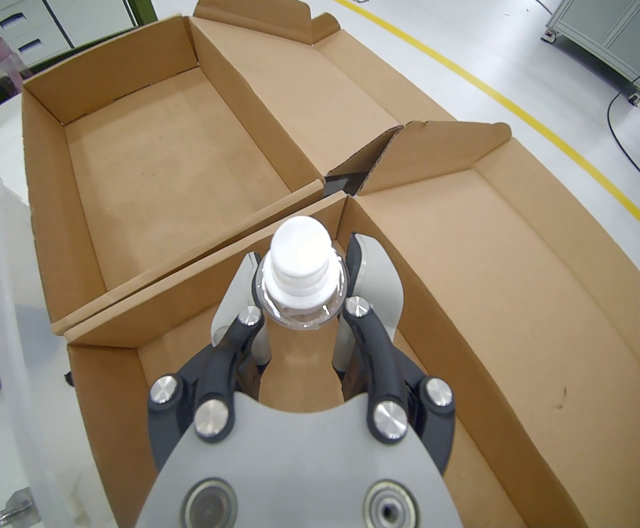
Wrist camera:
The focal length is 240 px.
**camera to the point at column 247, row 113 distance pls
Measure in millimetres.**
258 mm

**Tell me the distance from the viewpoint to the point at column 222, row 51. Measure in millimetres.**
246 mm

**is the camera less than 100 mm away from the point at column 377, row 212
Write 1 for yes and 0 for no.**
0

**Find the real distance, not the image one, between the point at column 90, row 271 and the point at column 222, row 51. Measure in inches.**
10.2 in

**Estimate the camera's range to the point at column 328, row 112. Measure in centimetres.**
24.8 cm

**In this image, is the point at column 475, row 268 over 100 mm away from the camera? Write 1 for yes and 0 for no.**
1

